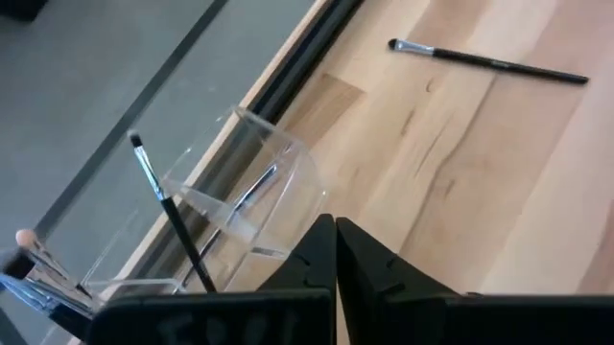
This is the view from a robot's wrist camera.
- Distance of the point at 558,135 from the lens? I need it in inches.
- 8.2 in
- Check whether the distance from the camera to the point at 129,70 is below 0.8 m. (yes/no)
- No
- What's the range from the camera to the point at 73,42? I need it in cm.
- 161.7 cm
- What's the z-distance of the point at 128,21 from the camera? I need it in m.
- 1.578 m
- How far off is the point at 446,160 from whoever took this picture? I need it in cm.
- 21.8 cm
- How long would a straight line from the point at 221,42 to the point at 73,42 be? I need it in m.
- 0.869 m
